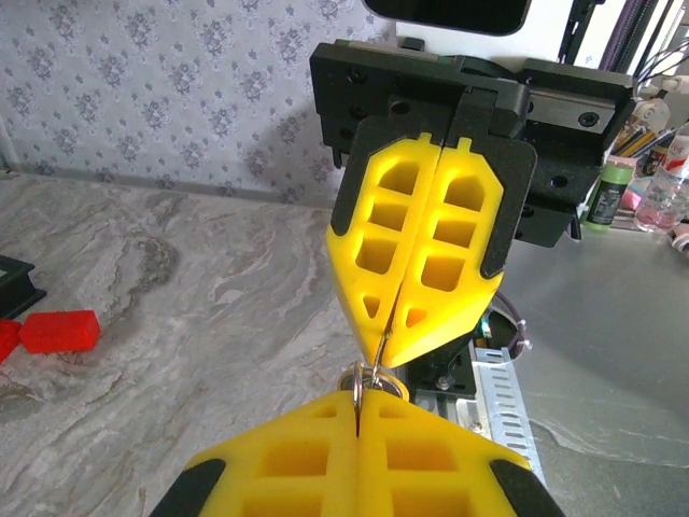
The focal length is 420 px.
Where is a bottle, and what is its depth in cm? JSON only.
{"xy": [616, 175], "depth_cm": 66.8}
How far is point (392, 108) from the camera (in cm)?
13.7
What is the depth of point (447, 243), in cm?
11.7
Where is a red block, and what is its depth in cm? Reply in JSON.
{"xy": [72, 331], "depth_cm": 41.0}
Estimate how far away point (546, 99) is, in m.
0.134
